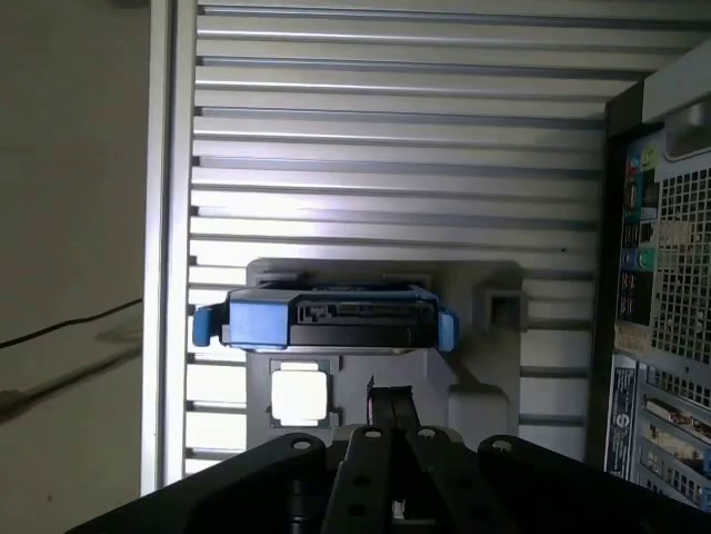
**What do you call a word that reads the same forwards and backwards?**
A palindrome

**Please compute the straight-line distance between the point at (562, 357) and the point at (334, 317). No need to be exact.**
Roughly 245 millimeters in a straight line.

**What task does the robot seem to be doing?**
Handling computer parts, perhaps for assembly or disassembly

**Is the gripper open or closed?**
The gripper looks closed.

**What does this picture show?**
A black robot gripper is over a grey plastic tray holding a blue and black device and a square metallic chip, on a ribbed metal surface next to a desktop computer case.

